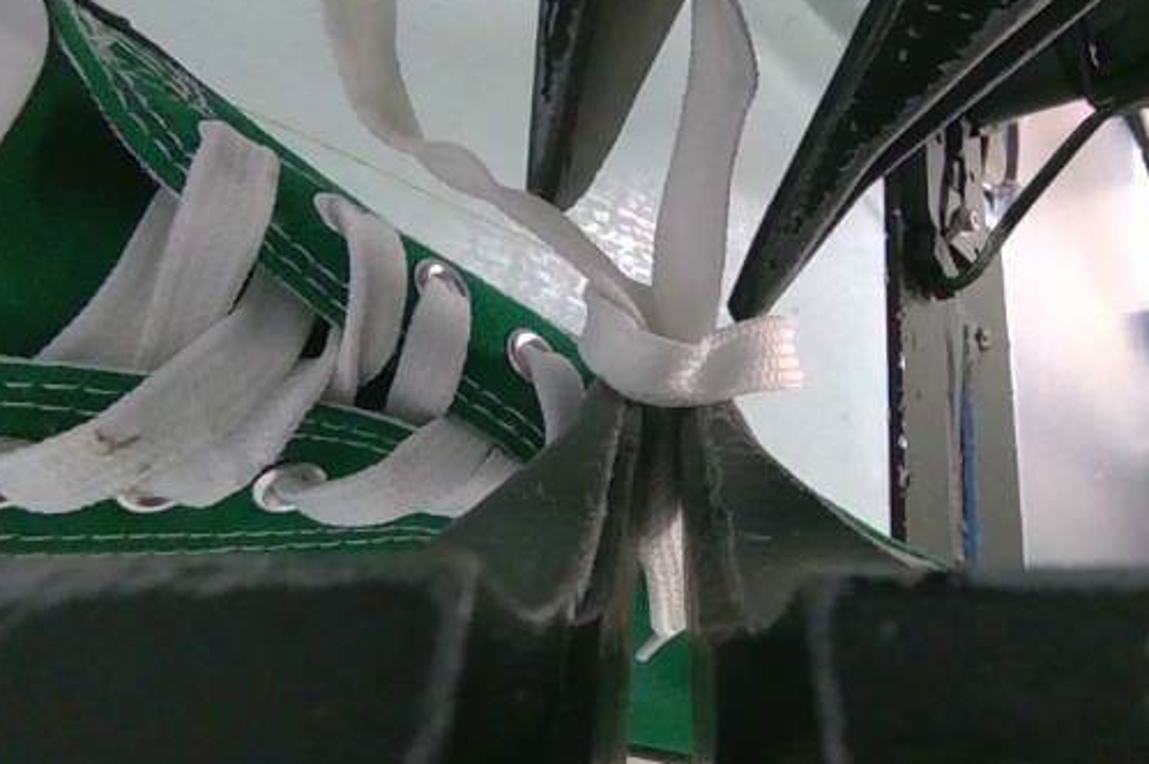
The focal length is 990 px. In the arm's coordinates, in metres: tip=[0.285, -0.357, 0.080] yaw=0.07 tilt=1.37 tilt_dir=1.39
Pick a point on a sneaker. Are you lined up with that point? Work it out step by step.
Sneaker: pixel (35, 277)
Going straight down, the gripper lands at: (367, 438)
Offset right in the image ≈ -0.076 m
Offset up in the image ≈ 0.001 m
Image right, in the arm's axes = (cos(yaw), sin(yaw)) = (cos(0.07), sin(0.07)) = (0.998, 0.070)
Image up, in the arm's axes = (-sin(yaw), cos(yaw)) = (-0.070, 0.998)
Move = offset right × image right + offset up × image up = -0.076 × (0.998, 0.070) + 0.001 × (-0.070, 0.998) = (-0.076, -0.004) m
Target = tip + move = (0.285, -0.357) + (-0.076, -0.004) = (0.209, -0.361) m
Length of the move = √((-0.076)² + (-0.004)²) = 0.076 m
Lined up (within 0.02 m)? 0.076 ≥ 0.02, so no
